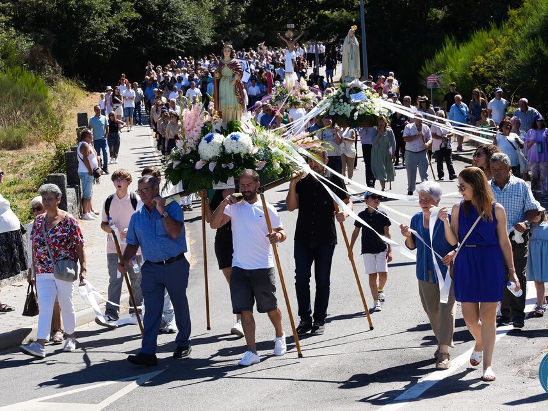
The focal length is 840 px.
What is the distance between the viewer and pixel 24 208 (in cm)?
1827

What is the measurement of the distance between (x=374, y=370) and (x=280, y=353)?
1144 millimetres

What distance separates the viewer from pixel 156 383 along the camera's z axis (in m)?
7.96

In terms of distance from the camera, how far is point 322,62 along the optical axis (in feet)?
164

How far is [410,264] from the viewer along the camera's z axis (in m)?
12.9

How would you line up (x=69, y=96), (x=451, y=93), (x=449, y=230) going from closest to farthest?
1. (x=449, y=230)
2. (x=451, y=93)
3. (x=69, y=96)

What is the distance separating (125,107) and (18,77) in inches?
168

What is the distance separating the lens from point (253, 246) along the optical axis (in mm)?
8540

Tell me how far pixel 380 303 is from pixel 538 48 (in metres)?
16.9

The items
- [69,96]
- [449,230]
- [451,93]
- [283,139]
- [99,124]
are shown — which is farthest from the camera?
[69,96]

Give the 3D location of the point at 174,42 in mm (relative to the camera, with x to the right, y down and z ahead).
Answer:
(-5991, -9805, 50456)

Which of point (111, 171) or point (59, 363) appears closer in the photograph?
point (59, 363)

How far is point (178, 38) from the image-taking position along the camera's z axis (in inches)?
1983

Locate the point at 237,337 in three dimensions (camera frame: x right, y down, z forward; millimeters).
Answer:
(-422, 1516, 9611)

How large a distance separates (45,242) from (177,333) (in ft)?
5.94

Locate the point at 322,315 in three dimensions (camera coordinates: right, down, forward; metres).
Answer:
(0.56, 1.27, 9.68)

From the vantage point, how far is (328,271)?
962 centimetres

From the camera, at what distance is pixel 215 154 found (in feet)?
29.6

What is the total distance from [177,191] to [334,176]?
2010 mm

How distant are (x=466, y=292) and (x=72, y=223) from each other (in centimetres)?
444

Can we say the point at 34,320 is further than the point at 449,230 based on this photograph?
Yes

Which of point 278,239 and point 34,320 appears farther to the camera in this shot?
point 34,320

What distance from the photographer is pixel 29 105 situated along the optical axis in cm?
3009
